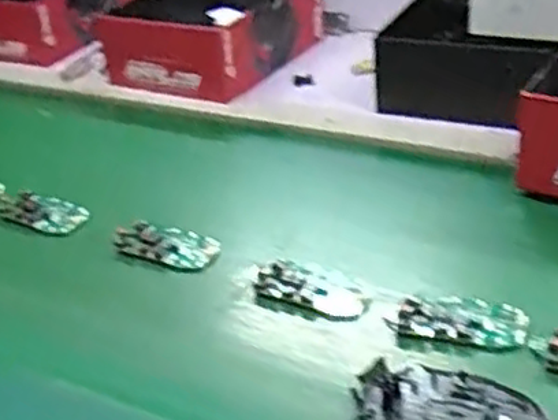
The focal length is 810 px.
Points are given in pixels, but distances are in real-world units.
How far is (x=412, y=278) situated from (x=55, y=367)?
398mm

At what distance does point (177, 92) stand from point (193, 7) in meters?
0.200

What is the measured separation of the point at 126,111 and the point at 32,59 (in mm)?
199

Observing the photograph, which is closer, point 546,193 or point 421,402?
point 421,402

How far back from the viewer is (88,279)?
2.232 feet

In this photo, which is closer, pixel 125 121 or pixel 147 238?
pixel 147 238

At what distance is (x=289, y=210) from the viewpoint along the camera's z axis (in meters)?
0.914

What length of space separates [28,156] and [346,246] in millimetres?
425

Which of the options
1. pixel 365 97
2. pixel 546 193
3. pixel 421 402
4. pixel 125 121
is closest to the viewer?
pixel 421 402

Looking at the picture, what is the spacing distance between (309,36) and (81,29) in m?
0.328

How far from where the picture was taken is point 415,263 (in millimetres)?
846

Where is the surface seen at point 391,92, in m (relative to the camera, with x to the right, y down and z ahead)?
(0.123, -0.128, 0.882)

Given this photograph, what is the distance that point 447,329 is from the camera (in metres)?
0.568

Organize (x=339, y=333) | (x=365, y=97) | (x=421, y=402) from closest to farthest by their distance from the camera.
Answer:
(x=421, y=402) < (x=339, y=333) < (x=365, y=97)

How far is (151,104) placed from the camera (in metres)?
1.002

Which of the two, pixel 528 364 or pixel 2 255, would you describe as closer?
pixel 528 364

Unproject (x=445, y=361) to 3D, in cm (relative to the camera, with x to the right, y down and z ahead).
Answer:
(11.5, 10.5, 55.6)

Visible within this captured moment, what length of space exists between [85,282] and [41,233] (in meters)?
0.107

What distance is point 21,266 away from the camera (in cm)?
71.5

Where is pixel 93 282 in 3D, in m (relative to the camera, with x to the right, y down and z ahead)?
(-0.155, 0.061, 0.676)

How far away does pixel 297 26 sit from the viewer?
3.380 feet

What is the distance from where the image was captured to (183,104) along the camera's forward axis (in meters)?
0.978

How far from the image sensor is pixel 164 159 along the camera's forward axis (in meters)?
0.985
